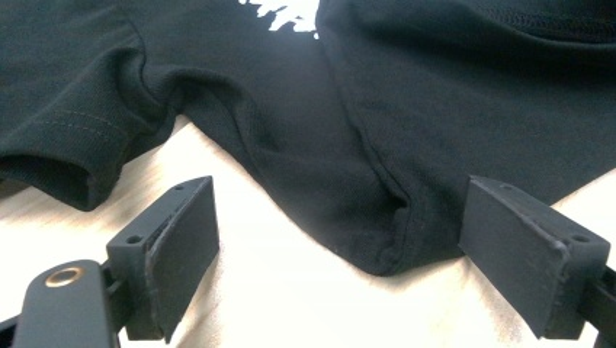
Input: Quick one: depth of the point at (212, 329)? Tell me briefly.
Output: Somewhere near 0.086 meters.
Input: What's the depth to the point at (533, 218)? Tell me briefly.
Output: 0.067 meters or so.
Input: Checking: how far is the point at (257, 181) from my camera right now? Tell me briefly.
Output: Maybe 0.112 meters.
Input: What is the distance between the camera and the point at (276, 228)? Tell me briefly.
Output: 0.104 meters.
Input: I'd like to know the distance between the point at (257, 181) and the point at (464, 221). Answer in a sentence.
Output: I'd say 0.067 meters.
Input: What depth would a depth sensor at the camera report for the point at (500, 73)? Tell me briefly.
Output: About 0.138 meters from the camera.
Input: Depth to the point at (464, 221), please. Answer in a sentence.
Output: I'd estimate 0.086 meters.
